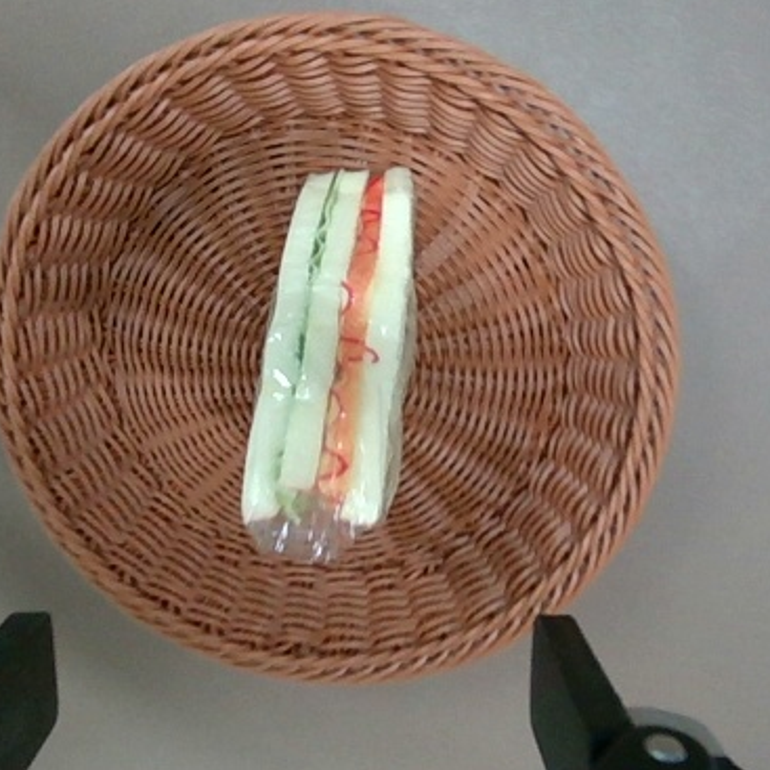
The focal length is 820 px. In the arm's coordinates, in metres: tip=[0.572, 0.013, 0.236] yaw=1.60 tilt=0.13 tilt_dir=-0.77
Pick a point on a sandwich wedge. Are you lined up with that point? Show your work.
Sandwich wedge: pixel (336, 357)
Going straight down, the gripper lands at: (357, 424)
Offset right in the picture ≈ -0.008 m
Offset up in the picture ≈ 0.020 m
Picture right, in the arm's axes = (cos(yaw), sin(yaw)) = (cos(1.60), sin(1.60)) = (-0.029, 1.000)
Picture up, in the arm's axes = (-sin(yaw), cos(yaw)) = (-1.000, -0.029)
Move = offset right * picture right + offset up * picture up = -0.008 * (-0.029, 1.000) + 0.020 * (-1.000, -0.029) = (-0.020, -0.009) m
Goal = tip + move = (0.572, 0.013) + (-0.020, -0.009) = (0.552, 0.004) m
Length of the move = sqrt((-0.020)^2 + (-0.009)^2) = 0.022 m
Lined up (within 0.02 m)? 0.022 >= 0.02, so no
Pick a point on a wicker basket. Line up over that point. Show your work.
Wicker basket: pixel (105, 357)
Going straight down, the gripper lands at: (357, 424)
Offset right in the picture ≈ -0.131 m
Offset up in the picture ≈ -0.003 m
Picture right, in the arm's axes = (cos(yaw), sin(yaw)) = (cos(1.60), sin(1.60)) = (-0.029, 1.000)
Picture up, in the arm's axes = (-sin(yaw), cos(yaw)) = (-1.000, -0.029)
Move = offset right * picture right + offset up * picture up = -0.131 * (-0.029, 1.000) + (-0.003) * (-1.000, -0.029) = (0.007, -0.131) m
Goal = tip + move = (0.572, 0.013) + (0.007, -0.131) = (0.579, -0.118) m
Length of the move = sqrt(0.007^2 + (-0.131)^2) = 0.131 m
Lined up to begin with (within 0.02 m)? 0.131 >= 0.02, so no
